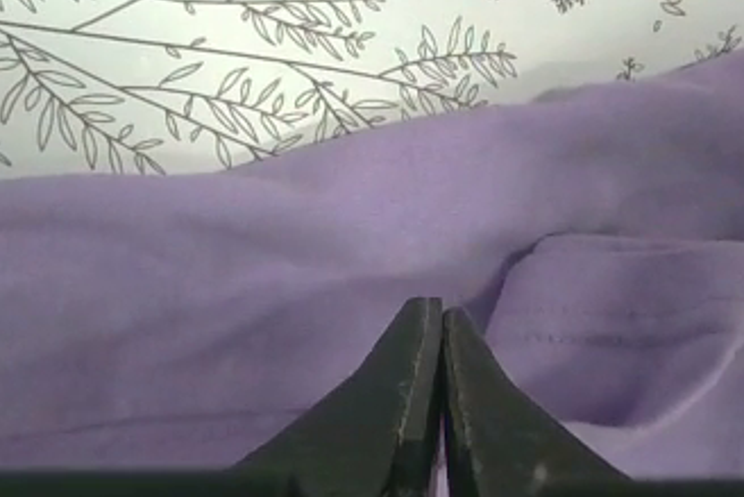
Question: Say whether the arm needs to shift left or right to align with the lilac cloth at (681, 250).
Answer: Right

Question: how far forward must the claw go to be level with the lilac cloth
In inches, please. Roughly is fine.
Answer: Roughly 1 inch

